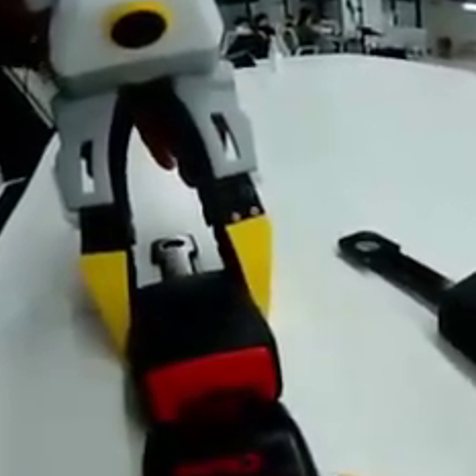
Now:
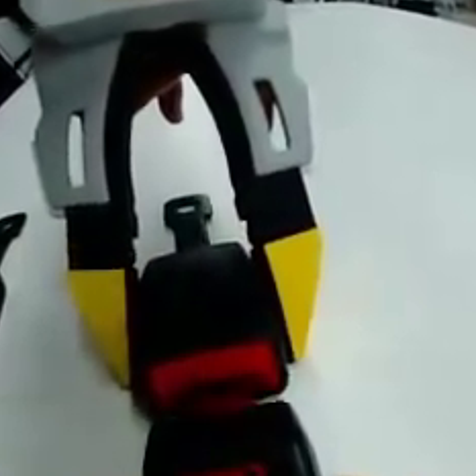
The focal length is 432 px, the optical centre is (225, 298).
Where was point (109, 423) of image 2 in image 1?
[467, 407]
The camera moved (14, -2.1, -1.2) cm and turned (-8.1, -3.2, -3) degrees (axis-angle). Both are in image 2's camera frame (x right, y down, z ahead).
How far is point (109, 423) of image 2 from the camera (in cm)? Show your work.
Match in image 1: (467, 407)
Lens distortion: too large to triangulate
Depth ~ 15.2 cm
